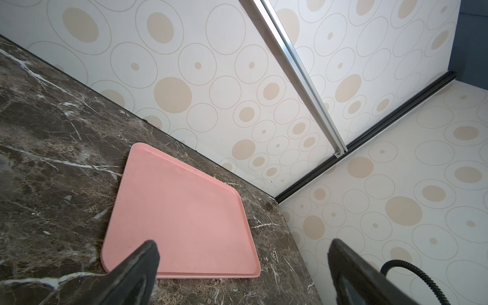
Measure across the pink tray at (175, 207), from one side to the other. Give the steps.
Real size ≈ 27.5 cm
Opposite edges: (176, 277), (205, 173)
Size in the image = √((205 - 176)² + (277 - 173)²) = 108 px
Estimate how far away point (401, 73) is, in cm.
67.5
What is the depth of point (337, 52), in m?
0.549
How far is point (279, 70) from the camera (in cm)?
54.4
